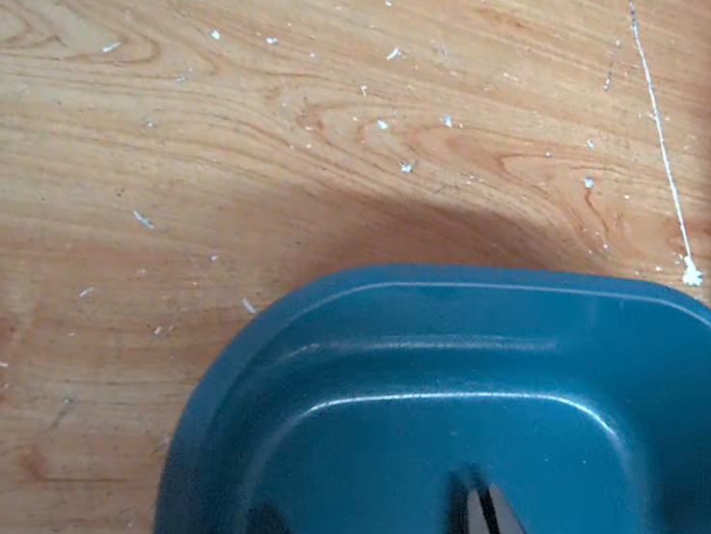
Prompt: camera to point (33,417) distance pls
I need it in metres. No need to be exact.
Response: 0.19 metres

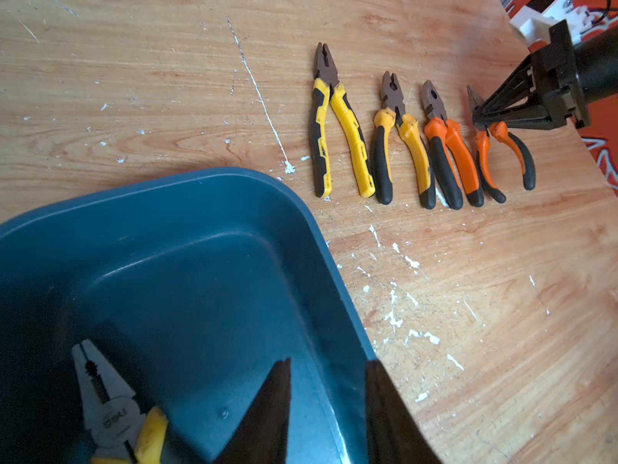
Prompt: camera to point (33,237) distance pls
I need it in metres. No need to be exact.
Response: 0.13 metres

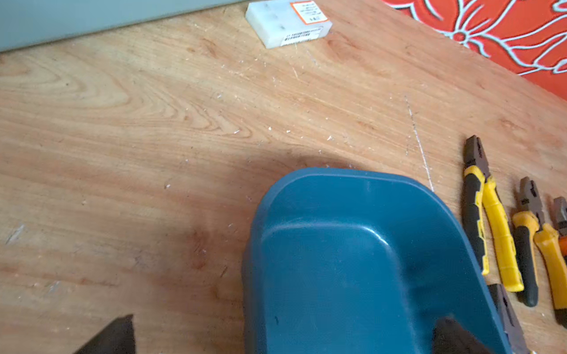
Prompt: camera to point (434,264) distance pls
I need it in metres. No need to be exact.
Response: 0.24 metres

